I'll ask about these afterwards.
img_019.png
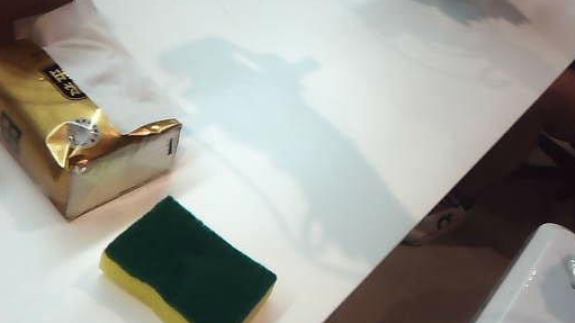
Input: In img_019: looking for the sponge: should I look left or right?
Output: Left
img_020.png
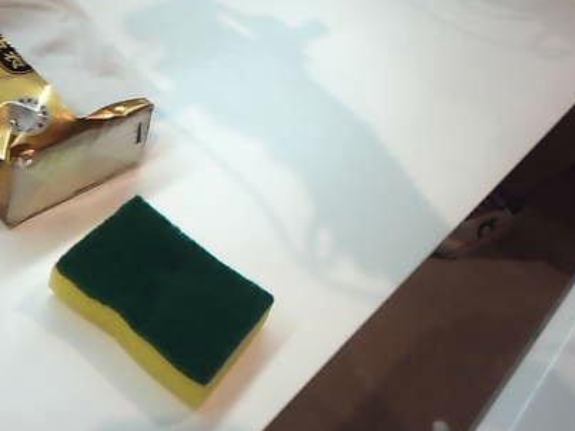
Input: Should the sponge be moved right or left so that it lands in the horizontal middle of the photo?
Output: Right
